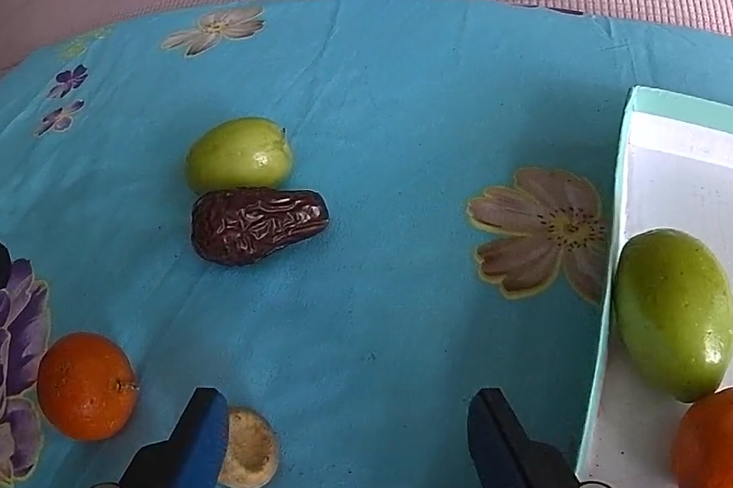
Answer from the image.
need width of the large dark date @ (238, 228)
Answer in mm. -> 29 mm.
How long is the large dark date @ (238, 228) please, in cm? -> 5.4 cm.
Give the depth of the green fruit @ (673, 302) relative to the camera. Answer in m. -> 0.118 m.
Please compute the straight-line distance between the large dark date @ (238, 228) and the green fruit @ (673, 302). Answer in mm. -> 152 mm.
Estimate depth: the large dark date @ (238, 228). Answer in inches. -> 7.5 in.
